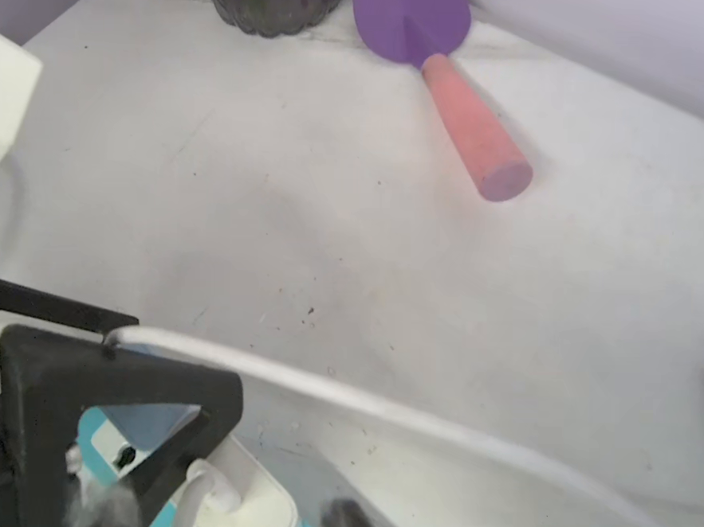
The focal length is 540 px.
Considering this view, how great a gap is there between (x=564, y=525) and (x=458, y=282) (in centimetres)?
10.6

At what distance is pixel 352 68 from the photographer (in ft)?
1.179

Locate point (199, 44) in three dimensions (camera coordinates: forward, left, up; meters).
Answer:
(0.365, 0.109, 0.147)

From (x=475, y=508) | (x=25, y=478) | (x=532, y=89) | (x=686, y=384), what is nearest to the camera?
(x=25, y=478)

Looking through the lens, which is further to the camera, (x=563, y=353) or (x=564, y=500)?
(x=563, y=353)

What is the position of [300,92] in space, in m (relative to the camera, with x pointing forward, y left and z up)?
(0.348, 0.035, 0.105)

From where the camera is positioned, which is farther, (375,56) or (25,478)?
(375,56)

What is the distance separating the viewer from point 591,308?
29.6 cm

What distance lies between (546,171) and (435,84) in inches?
2.99

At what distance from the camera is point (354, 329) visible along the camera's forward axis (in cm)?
28.2

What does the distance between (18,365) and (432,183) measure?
0.253m

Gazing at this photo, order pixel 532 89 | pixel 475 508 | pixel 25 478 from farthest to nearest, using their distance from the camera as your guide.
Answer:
pixel 532 89 → pixel 475 508 → pixel 25 478

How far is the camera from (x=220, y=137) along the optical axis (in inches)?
12.95

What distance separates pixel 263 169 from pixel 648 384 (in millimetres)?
211

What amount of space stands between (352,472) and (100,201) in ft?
0.660

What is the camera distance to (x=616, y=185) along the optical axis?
32.8 cm

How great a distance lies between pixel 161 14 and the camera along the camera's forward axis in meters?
0.379

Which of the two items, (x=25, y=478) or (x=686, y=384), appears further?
(x=686, y=384)

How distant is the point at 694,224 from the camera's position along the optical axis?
0.320 meters

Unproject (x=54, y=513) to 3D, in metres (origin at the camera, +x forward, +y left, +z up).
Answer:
(0.114, 0.068, -0.054)

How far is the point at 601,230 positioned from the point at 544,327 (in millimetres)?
62

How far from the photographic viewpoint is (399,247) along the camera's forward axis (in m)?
0.304

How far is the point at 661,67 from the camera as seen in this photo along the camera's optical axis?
36.4cm
